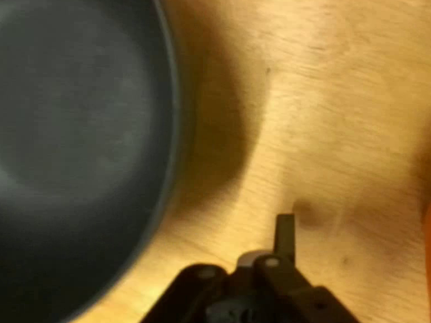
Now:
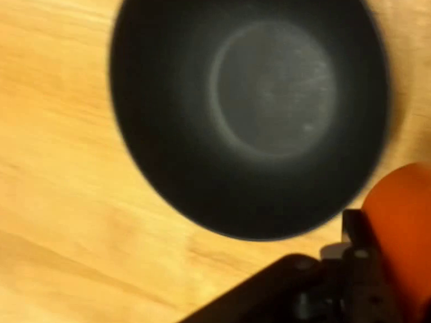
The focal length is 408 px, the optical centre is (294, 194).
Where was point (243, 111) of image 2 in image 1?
[20, 129]
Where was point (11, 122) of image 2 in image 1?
out of view
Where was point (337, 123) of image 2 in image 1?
[155, 159]
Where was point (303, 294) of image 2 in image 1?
on the gripper
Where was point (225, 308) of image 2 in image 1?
on the gripper
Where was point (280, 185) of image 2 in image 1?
[64, 245]
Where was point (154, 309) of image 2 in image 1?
out of view
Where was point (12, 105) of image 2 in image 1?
out of view
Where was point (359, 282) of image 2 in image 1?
on the gripper
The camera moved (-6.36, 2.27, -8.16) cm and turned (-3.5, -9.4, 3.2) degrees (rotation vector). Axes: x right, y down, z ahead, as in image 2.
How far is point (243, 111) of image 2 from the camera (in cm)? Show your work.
In image 1: (20, 129)
Lens distortion: small
Without the rotation = (20, 129) rotated by (3.5, 9.4, -3.2) degrees = (103, 123)
Disparity in x = 103 - 243 = -140 px
Pixels from centre = 103 - 294 = -191 px
Depth = (focal length × move right - pixels from centre × move ahead) / disparity = (408 × (-6.36) - (-191) × (-8.16)) / (-140) = (-2594.88 - 1558.56) / (-140) = -4153.44 / (-140) = 29.7 cm
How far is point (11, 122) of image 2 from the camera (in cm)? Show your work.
In image 1: out of view, so can't triangulate
Depth by eye ≈ 38.0 cm
